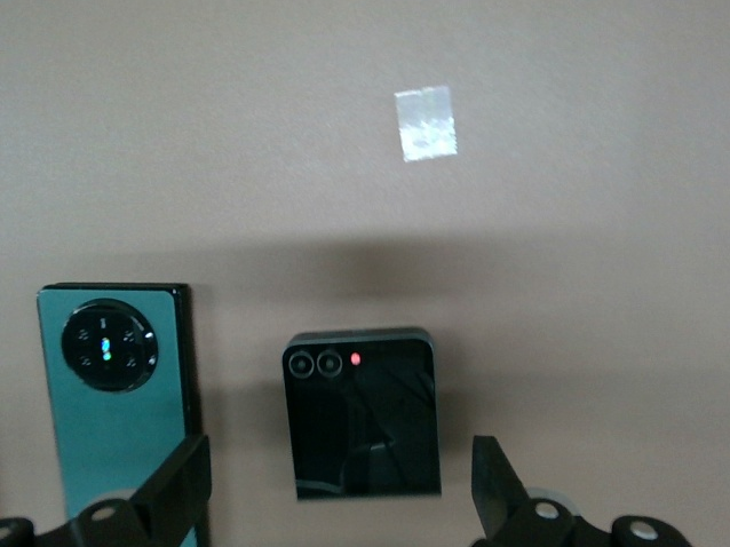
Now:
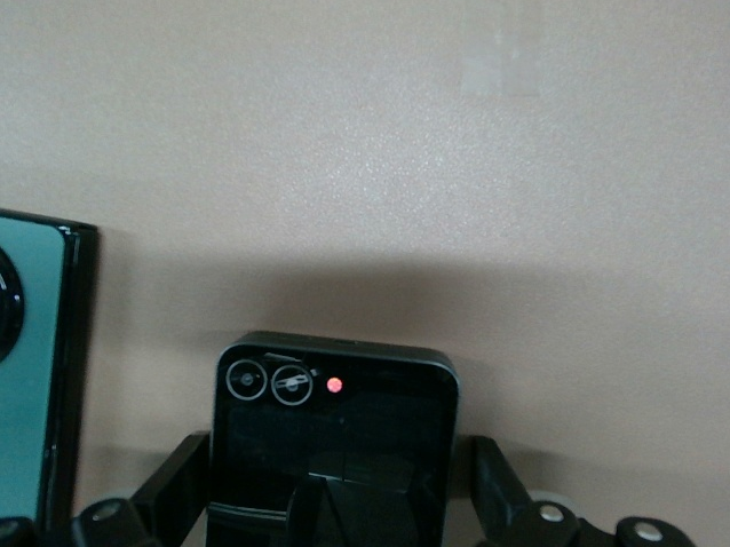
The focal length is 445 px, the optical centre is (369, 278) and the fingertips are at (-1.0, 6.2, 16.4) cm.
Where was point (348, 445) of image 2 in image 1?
[371, 399]
